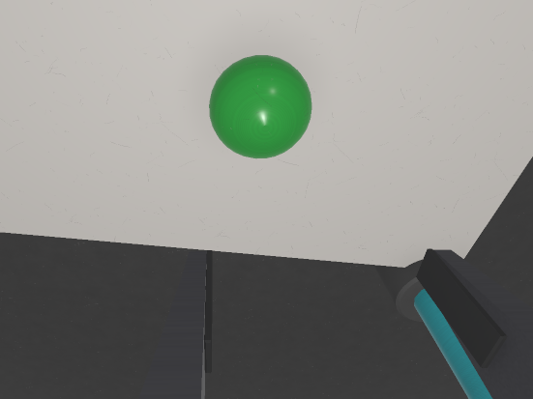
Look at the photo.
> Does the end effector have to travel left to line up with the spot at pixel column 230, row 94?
yes
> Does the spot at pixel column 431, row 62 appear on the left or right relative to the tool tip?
right
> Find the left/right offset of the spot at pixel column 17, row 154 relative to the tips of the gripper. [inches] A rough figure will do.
left by 9in
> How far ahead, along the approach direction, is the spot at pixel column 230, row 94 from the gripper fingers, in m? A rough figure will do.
0.12m
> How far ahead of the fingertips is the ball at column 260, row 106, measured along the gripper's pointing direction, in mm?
109mm
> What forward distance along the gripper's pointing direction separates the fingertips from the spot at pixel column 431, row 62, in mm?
177mm
